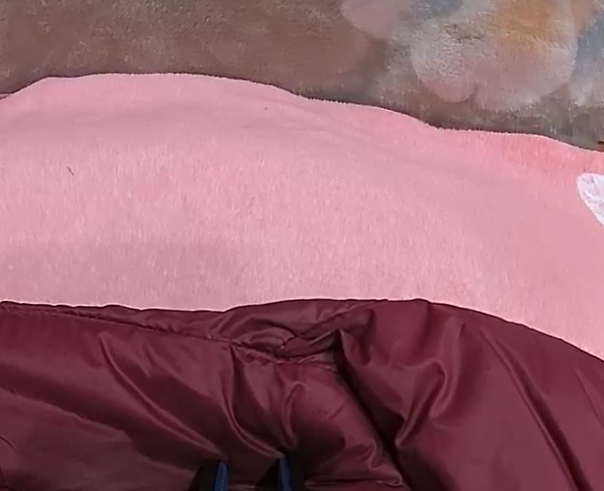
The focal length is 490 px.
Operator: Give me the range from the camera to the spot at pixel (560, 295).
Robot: 0.174m
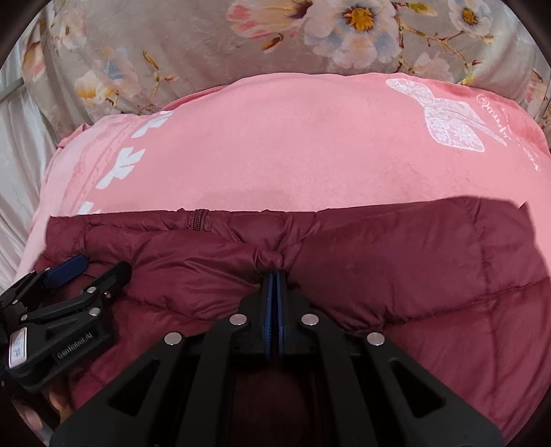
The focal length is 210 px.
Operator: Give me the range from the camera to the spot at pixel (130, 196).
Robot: 0.255m
